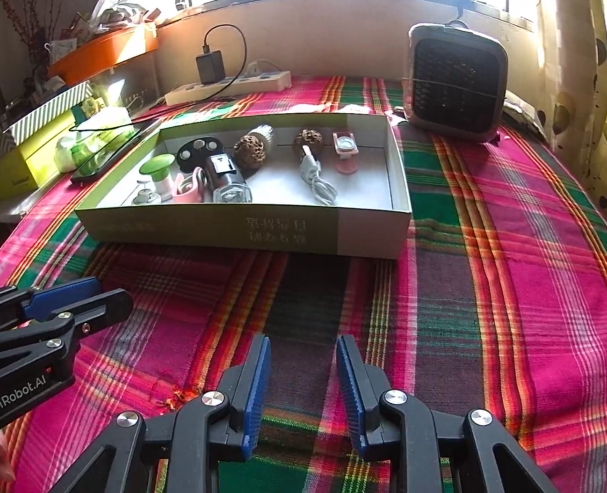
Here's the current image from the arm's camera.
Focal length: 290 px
pixel of the charger ... [210, 68]
greater camera distance (pixel [299, 381], pixel [386, 62]) ... Pixel [386, 62].
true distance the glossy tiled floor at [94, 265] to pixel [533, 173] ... Not in the image.
